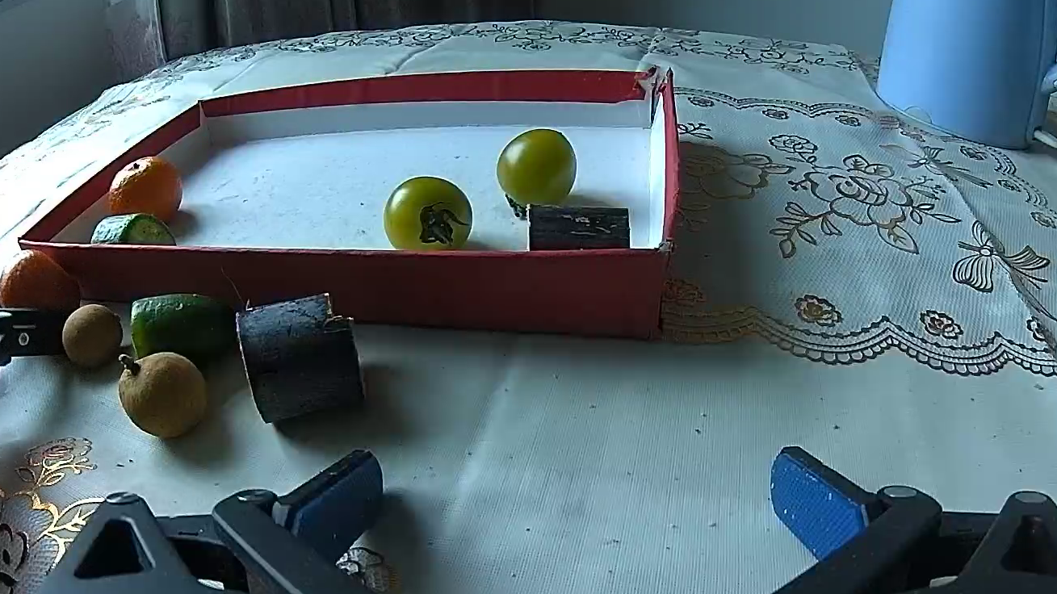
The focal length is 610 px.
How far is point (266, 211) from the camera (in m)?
0.275
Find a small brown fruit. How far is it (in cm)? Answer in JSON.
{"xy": [91, 330], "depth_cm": 17.8}
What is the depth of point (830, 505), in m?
0.104
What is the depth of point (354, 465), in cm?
11.9
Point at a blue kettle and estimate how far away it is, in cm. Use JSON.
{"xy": [971, 64], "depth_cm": 35.6}
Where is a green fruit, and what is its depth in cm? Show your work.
Pixel: (428, 213)
Endpoints: (383, 213), (471, 213)
Size in the image = 471 - 383 = 88 px
Real size ≈ 3.4 cm
Distance from the camera = focal length · real size / size in the image = 610 · 3.4 / 88 = 23.6 cm
